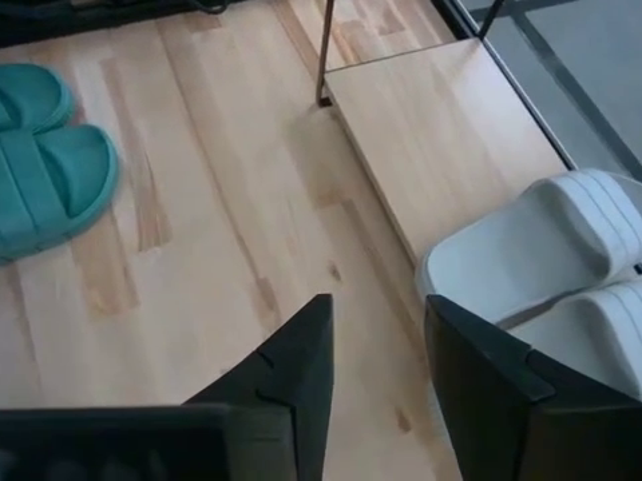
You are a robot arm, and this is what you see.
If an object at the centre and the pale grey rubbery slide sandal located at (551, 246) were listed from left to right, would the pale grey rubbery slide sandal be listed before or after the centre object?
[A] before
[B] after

B

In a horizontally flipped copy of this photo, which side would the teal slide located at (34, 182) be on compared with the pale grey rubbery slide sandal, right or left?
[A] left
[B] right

B

